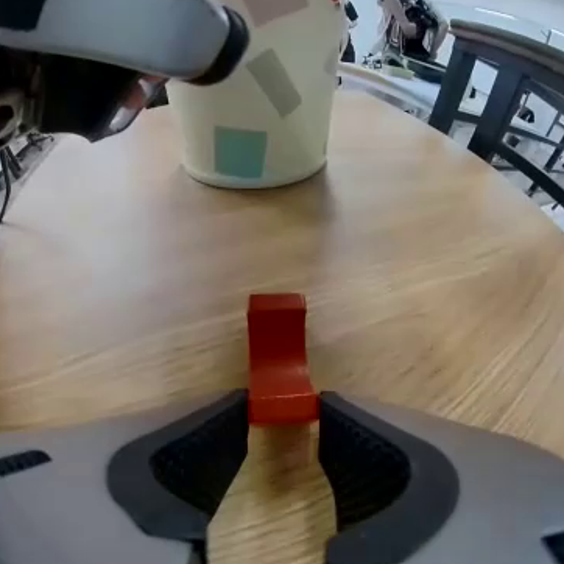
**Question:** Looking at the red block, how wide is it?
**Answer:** 3.1 cm or so.

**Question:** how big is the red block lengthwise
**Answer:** It comes to about 6.5 cm.

